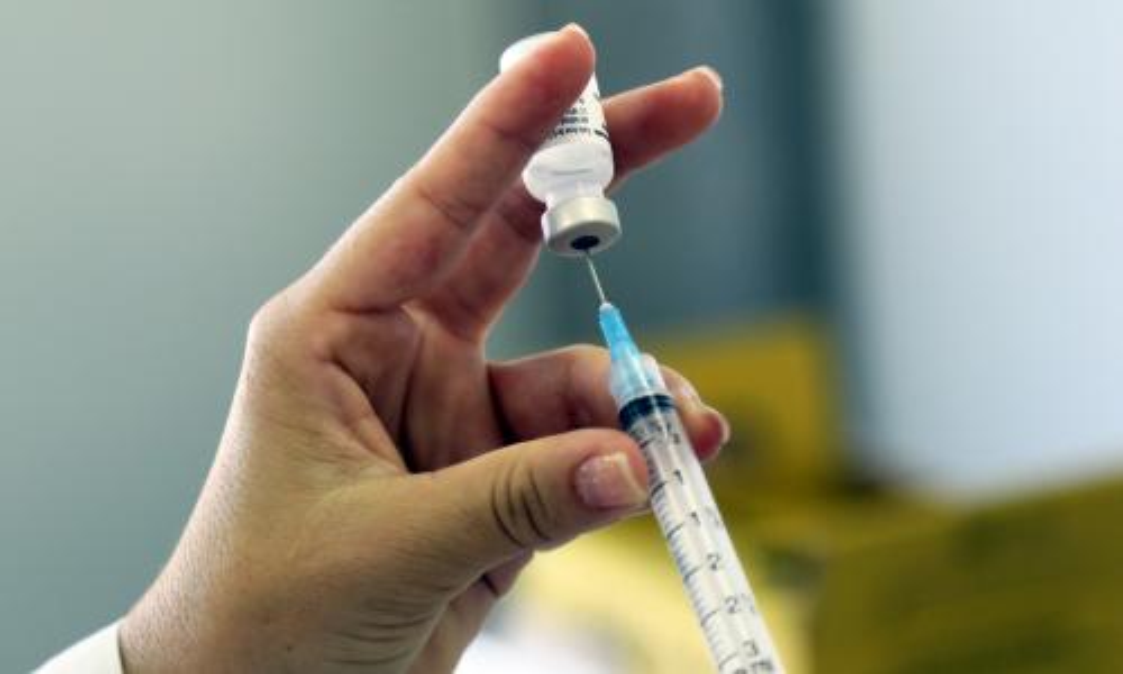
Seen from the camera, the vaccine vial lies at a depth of 13.3 in.
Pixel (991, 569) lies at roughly 19.5 in from the camera.
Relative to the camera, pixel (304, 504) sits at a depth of 12.9 in.
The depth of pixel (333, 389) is 13.4 in.
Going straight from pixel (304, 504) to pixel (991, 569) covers 9.2 in.
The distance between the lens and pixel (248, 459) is 13.2 in.
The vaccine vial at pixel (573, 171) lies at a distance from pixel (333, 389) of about 2.3 in.
